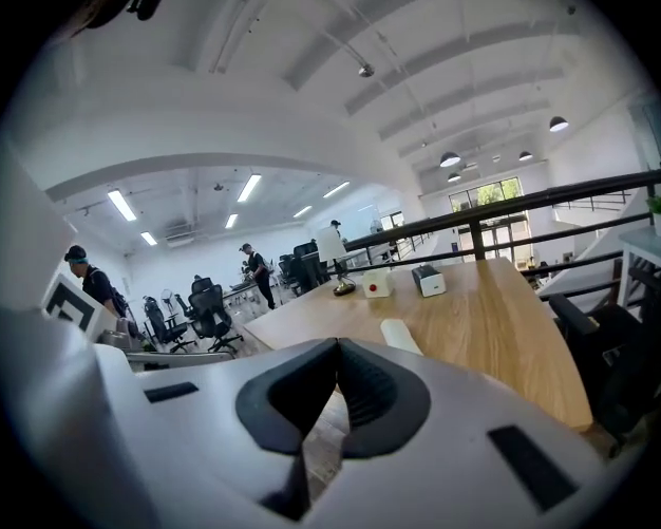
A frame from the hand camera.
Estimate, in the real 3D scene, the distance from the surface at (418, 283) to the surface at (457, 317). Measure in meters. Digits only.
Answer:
0.231
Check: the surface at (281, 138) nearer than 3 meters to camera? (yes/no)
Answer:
yes
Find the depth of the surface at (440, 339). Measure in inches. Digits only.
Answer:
12.1
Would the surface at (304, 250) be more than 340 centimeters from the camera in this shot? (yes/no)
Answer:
no
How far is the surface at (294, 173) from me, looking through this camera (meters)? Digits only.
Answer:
4.144
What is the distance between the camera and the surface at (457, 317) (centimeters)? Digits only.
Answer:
34.9
